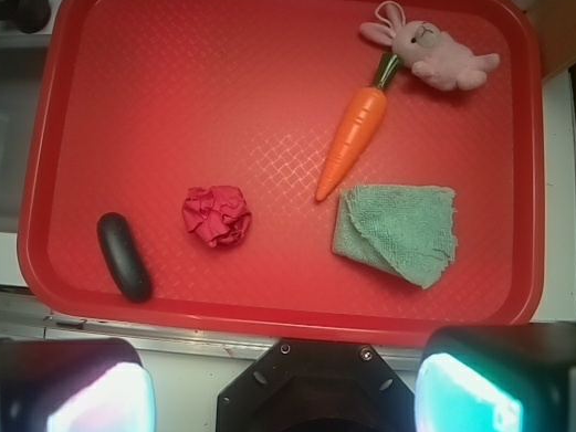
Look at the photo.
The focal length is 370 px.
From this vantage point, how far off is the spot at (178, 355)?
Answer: approx. 27.5 cm
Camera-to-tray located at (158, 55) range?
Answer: approx. 30.4 cm
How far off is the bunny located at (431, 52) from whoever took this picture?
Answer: approx. 28.0 cm
